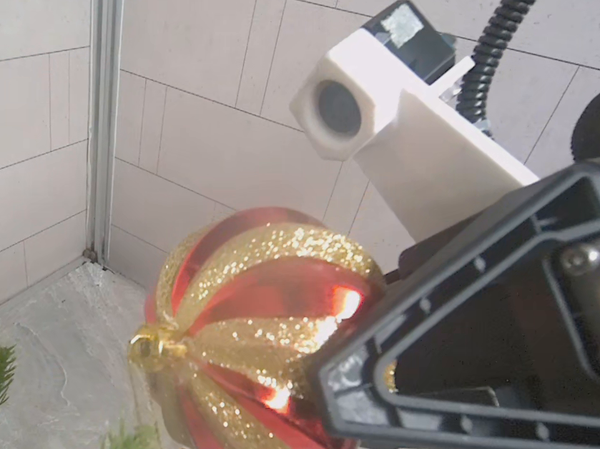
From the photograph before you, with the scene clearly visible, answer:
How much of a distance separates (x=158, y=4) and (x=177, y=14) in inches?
1.23

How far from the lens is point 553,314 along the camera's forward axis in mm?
143

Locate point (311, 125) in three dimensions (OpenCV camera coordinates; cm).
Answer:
(0.2, -3.5, 20.0)

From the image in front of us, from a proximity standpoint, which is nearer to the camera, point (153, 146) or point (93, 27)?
point (93, 27)

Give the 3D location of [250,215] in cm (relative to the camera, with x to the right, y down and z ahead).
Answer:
(-1.5, -0.2, 14.1)

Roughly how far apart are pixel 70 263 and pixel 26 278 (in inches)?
3.43

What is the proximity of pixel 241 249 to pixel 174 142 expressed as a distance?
59.8cm

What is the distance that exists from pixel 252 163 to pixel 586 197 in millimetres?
545

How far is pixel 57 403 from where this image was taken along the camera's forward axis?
0.515 m

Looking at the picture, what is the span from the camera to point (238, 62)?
2.055ft

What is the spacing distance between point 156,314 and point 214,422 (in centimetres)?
3.3

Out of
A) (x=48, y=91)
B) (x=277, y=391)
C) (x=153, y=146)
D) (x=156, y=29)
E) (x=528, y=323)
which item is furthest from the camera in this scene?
(x=153, y=146)

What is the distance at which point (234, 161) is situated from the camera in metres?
0.675

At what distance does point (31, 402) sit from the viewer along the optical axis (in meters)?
0.505

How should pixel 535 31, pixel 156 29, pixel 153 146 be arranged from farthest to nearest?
pixel 153 146 > pixel 156 29 > pixel 535 31

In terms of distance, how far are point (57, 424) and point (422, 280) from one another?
0.520m

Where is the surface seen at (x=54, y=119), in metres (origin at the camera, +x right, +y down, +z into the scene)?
(-0.338, -0.138, 0.616)

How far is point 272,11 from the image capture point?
595 mm

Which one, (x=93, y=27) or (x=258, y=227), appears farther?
(x=93, y=27)

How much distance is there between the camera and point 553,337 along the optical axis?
142 mm

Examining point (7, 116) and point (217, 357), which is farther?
point (7, 116)

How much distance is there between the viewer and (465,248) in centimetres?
13.6

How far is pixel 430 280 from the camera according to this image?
0.428 feet
